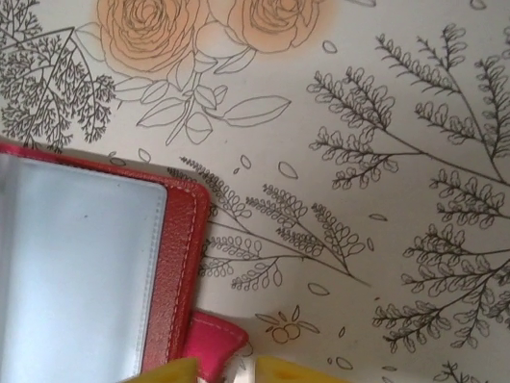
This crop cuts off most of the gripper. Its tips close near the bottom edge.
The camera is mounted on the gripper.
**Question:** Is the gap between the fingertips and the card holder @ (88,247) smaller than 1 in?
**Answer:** No

